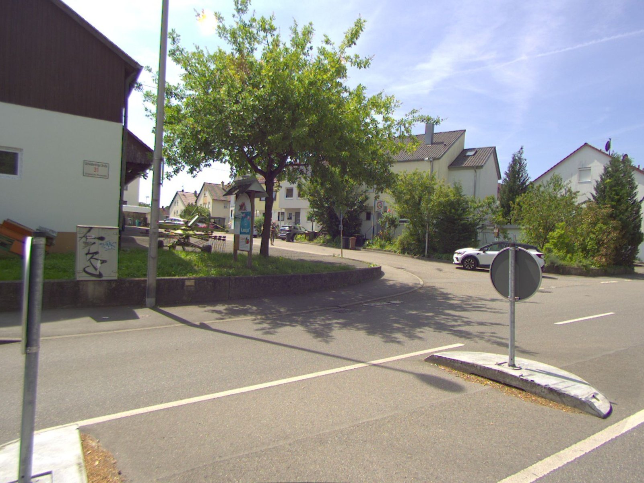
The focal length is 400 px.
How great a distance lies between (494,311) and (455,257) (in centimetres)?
1243

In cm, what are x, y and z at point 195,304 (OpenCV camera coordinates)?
(-269, 129, 831)

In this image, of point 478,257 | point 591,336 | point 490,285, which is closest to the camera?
point 490,285

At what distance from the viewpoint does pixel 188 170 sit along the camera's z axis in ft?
29.8

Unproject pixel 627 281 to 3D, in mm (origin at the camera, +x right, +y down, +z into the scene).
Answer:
(13236, 1689, 17775)

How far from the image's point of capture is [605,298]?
12.0 m

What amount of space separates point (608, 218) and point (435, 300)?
18.4 m

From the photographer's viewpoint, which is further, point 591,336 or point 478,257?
point 478,257

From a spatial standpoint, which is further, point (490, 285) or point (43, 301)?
point (43, 301)

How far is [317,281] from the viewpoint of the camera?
11328mm

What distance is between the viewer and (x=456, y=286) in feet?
45.3

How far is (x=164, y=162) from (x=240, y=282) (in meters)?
3.43

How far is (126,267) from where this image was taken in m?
8.45

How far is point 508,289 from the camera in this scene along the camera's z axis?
4600mm

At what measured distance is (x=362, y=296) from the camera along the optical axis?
10.6 metres

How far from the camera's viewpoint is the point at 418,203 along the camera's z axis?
2675 cm

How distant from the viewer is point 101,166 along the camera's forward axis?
10.8m

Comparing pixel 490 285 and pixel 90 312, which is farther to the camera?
pixel 90 312

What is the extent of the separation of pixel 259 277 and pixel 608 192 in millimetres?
23183

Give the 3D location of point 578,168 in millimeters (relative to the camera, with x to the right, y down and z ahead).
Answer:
(25605, -6988, 40849)

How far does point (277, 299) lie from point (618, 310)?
8.17 metres

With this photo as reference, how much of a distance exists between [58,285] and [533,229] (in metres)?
27.0

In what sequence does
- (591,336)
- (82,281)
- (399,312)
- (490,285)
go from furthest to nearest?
(399,312) > (82,281) > (591,336) > (490,285)
